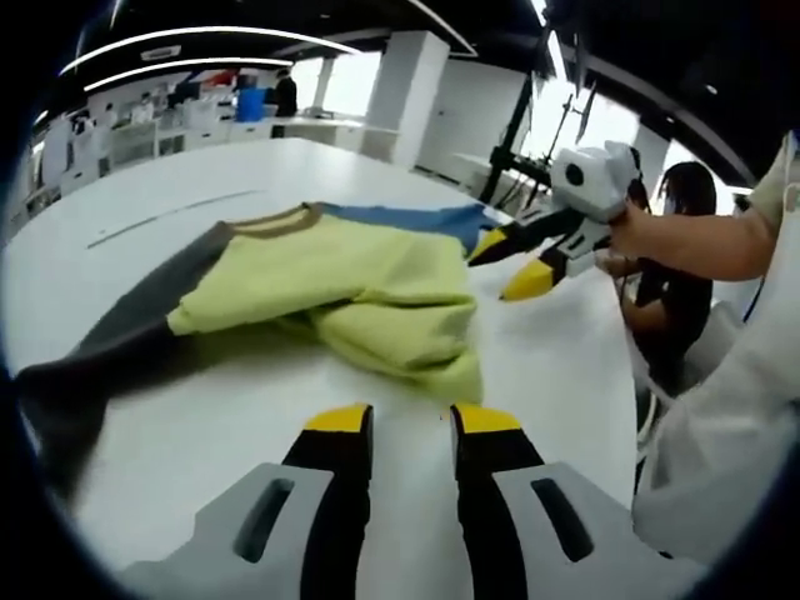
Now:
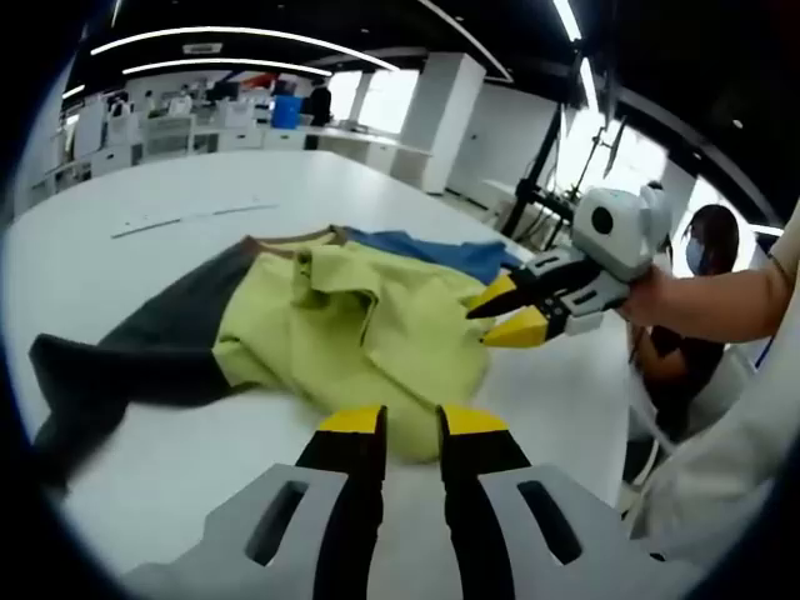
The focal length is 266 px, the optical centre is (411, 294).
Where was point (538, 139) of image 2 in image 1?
[509, 108]
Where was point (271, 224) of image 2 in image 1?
[244, 209]
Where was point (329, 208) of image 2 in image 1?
[300, 188]
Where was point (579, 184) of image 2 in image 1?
[551, 152]
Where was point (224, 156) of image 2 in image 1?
[191, 154]
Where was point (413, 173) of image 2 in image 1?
[382, 152]
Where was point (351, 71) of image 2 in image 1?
[313, 59]
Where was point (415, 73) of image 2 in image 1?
[378, 54]
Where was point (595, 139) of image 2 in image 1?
[566, 106]
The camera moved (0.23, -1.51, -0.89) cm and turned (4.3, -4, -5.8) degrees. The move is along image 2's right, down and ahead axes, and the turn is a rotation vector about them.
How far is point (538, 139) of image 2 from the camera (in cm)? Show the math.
Same point in image 1: (509, 108)
Lens distortion: too large to triangulate
Depth ~ 360.6 cm
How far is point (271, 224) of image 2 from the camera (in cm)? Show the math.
Same point in image 1: (244, 209)
Lens distortion: too large to triangulate
Depth ~ 31.1 cm
